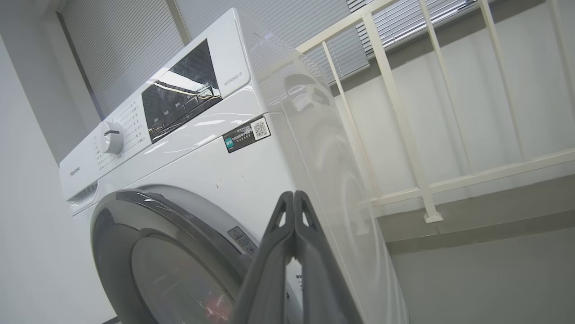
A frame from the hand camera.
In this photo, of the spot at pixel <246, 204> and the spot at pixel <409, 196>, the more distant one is the spot at pixel <409, 196>.
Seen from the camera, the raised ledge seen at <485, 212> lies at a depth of 86.4cm.
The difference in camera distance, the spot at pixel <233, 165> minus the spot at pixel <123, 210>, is -4.9cm.
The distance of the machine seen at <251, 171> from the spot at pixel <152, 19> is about 151.8cm.
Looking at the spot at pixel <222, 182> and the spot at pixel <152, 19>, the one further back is the spot at pixel <152, 19>.
